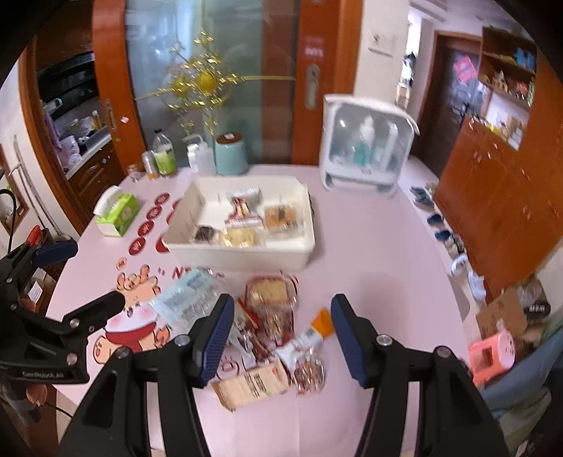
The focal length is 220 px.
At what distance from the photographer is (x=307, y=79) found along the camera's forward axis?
538 mm

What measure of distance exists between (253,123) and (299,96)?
0.637 ft

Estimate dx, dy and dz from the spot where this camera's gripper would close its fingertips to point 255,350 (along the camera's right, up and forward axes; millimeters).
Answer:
(-48, -153, 213)

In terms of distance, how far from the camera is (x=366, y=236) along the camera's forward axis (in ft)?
1.788

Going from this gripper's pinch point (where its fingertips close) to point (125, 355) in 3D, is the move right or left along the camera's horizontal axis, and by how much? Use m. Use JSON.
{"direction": "left", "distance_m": 0.062}

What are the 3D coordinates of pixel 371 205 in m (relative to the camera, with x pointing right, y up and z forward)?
(0.281, 0.116, 0.632)

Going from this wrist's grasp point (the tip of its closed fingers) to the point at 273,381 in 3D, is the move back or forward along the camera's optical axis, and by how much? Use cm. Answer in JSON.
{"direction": "forward", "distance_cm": 17.5}

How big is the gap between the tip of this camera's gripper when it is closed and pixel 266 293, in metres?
0.279

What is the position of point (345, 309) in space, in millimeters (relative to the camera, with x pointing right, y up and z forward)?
(28, -30, 89)

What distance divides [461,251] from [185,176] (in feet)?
6.734

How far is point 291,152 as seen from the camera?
0.762 meters

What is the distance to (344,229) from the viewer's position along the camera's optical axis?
555 millimetres

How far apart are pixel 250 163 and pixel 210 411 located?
811mm

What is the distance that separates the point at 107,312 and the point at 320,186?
0.667m

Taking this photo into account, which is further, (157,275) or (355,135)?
(355,135)

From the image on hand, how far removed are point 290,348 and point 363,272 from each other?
0.801ft

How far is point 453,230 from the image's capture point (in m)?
1.606

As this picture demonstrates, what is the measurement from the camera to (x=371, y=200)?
2.120 ft

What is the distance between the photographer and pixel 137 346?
0.327 meters

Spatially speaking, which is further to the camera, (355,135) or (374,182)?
(374,182)

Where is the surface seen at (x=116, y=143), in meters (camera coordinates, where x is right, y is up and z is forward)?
(-0.730, 0.437, 0.662)

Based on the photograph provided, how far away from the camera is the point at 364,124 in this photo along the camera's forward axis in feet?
1.699

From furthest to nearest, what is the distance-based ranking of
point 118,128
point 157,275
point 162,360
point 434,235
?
1. point 434,235
2. point 118,128
3. point 157,275
4. point 162,360

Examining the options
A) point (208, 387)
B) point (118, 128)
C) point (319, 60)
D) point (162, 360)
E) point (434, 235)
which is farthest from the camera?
point (434, 235)

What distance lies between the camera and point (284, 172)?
733mm

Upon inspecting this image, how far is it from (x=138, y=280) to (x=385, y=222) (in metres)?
0.686

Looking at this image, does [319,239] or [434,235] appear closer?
[319,239]
